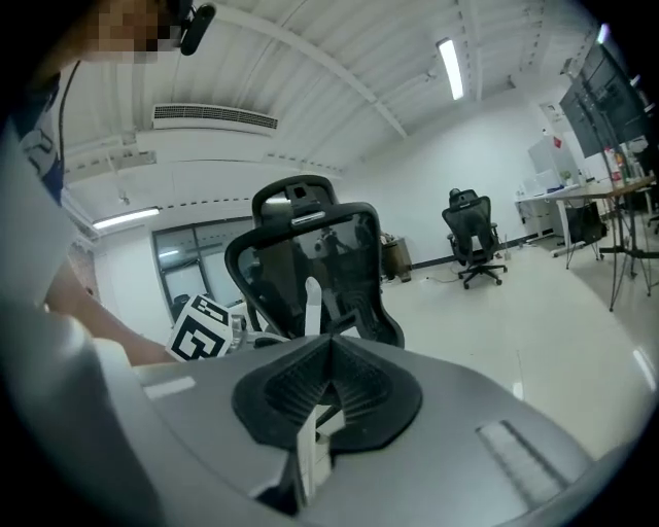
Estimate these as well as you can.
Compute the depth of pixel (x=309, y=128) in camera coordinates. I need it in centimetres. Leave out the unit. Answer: 200
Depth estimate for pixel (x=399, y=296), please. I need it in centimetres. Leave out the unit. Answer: 214
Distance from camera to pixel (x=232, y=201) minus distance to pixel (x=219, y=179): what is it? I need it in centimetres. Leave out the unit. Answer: 87
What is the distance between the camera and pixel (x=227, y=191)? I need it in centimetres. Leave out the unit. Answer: 277
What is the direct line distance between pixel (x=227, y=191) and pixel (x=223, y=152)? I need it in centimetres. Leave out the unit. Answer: 152
